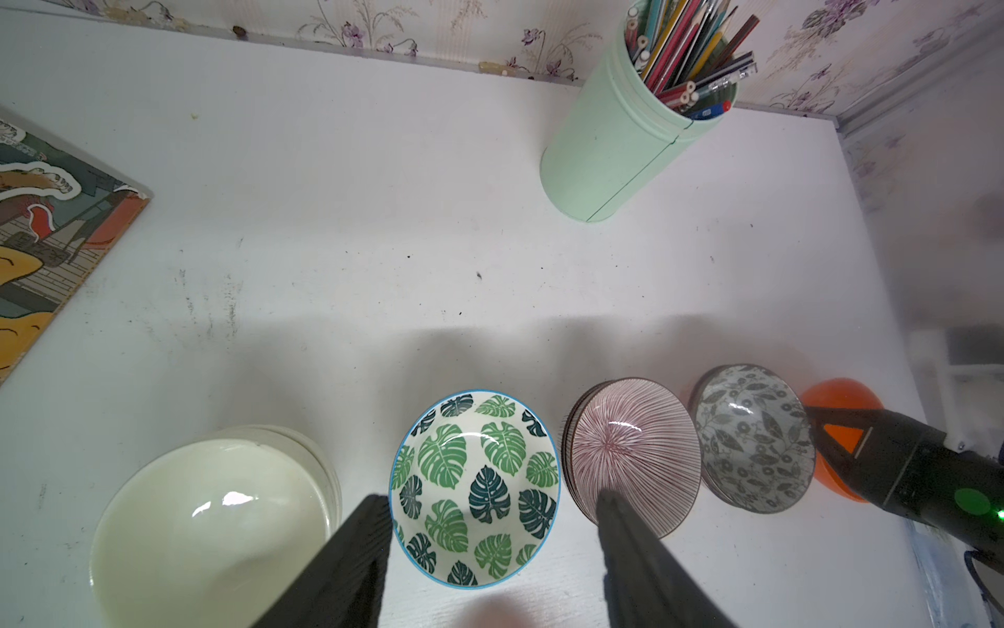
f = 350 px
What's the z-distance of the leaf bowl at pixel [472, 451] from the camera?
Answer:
29.3 centimetres
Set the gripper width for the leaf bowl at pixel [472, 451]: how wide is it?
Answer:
12.3 centimetres
